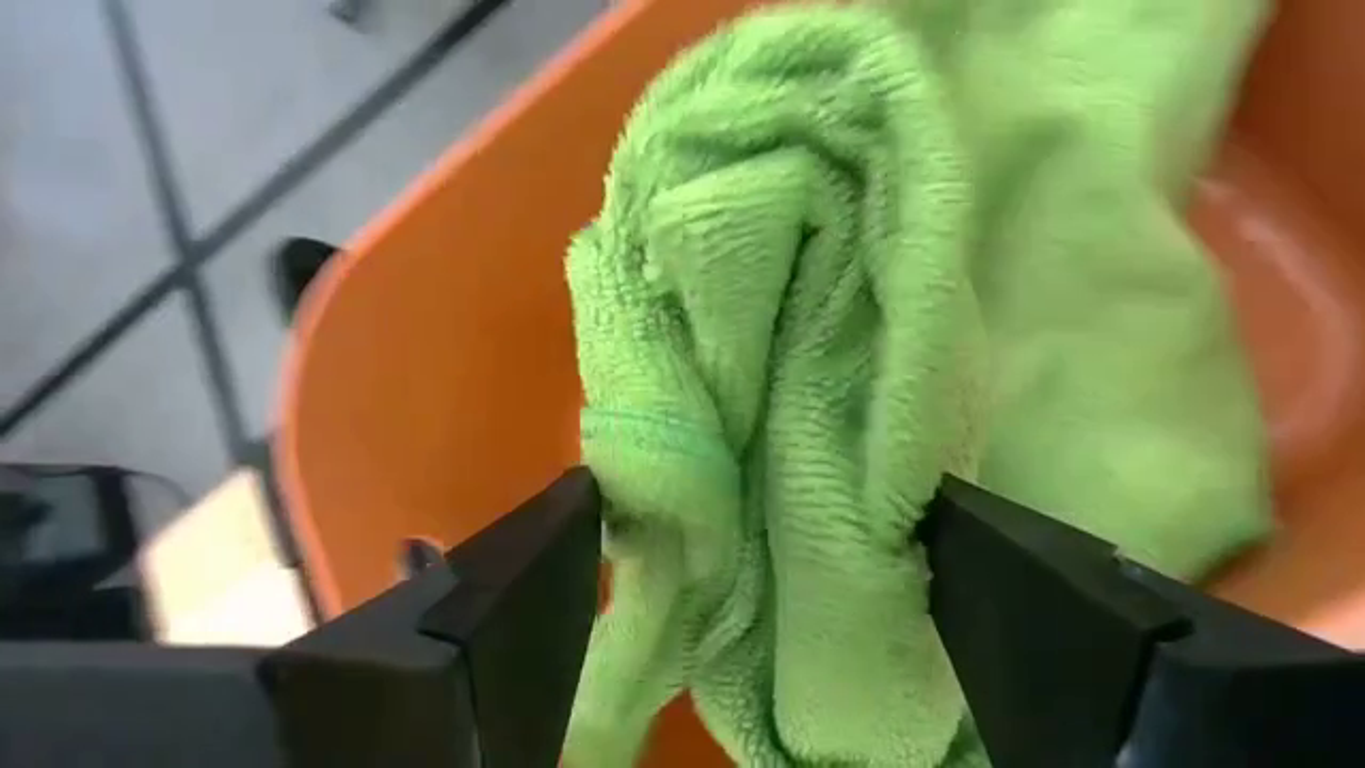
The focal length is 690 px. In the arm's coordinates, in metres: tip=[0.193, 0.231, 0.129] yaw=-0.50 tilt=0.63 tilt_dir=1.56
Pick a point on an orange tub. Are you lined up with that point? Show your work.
Orange tub: at (406, 363)
Going straight down, the gripper lands at: (751, 512)
Offset right in the picture ~ -0.121 m
Offset up in the picture ~ 0.046 m
Picture right, in the arm's axes = (cos(yaw), sin(yaw)) = (cos(-0.50), sin(-0.50)) = (0.878, -0.479)
Picture up, in the arm's axes = (-sin(yaw), cos(yaw)) = (0.479, 0.878)
Move = offset right * picture right + offset up * picture up = -0.121 * (0.878, -0.479) + 0.046 * (0.479, 0.878) = (-0.084, 0.098) m
New position = tip + move = (0.193, 0.231) + (-0.084, 0.098) = (0.109, 0.329) m
Distance to move = sqrt((-0.084)**2 + 0.098**2) = 0.129 m
Lined up (within 0.02 m)? 0.129 >= 0.02, so no
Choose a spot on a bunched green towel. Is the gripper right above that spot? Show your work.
Bunched green towel: at (790, 385)
Going straight down, the gripper lands at: (751, 512)
Offset right in the picture ~ 0.007 m
Offset up in the picture ~ 0.019 m
Picture right, in the arm's axes = (cos(yaw), sin(yaw)) = (cos(-0.50), sin(-0.50)) = (0.878, -0.479)
Picture up, in the arm's axes = (-sin(yaw), cos(yaw)) = (0.479, 0.878)
Move = offset right * picture right + offset up * picture up = 0.007 * (0.878, -0.479) + 0.019 * (0.479, 0.878) = (0.015, 0.013) m
New position = tip + move = (0.193, 0.231) + (0.015, 0.013) = (0.208, 0.244) m
Distance to move = sqrt(0.015**2 + 0.013**2) = 0.01985 m
Lined up (within 0.02 m)? 0.01985 < 0.02, so yes
